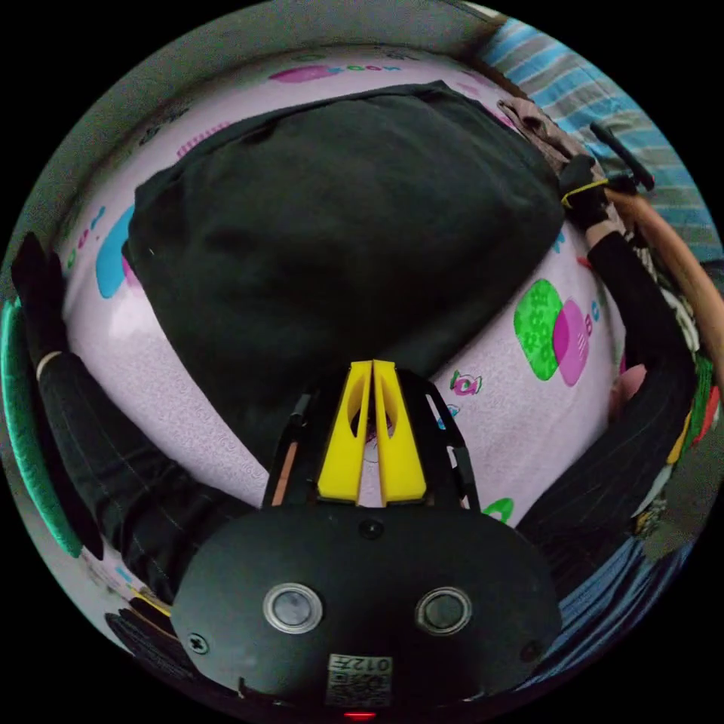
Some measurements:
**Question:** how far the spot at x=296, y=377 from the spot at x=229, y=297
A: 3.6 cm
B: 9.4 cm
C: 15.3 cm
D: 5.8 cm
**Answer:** B: 9.4 cm

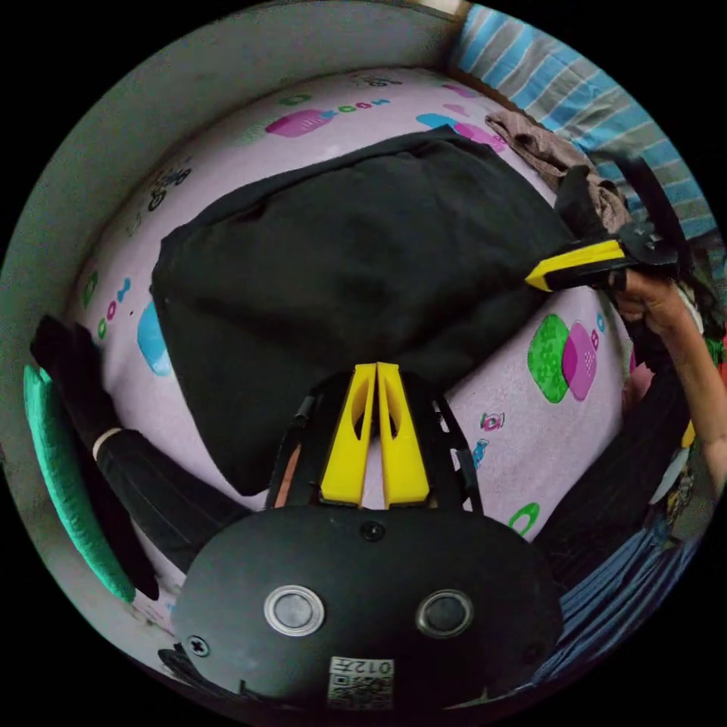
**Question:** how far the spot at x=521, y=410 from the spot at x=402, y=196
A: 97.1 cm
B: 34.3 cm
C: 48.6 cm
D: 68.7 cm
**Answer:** B: 34.3 cm

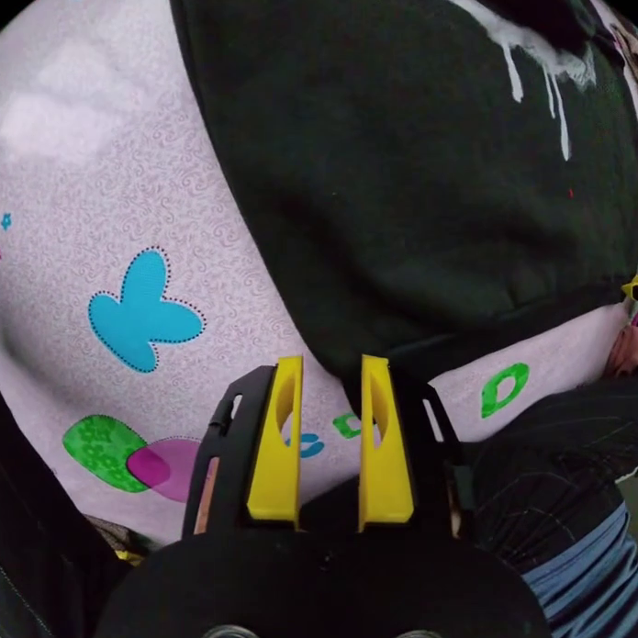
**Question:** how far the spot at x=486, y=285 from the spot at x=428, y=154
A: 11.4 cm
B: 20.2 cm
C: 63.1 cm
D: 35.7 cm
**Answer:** A: 11.4 cm

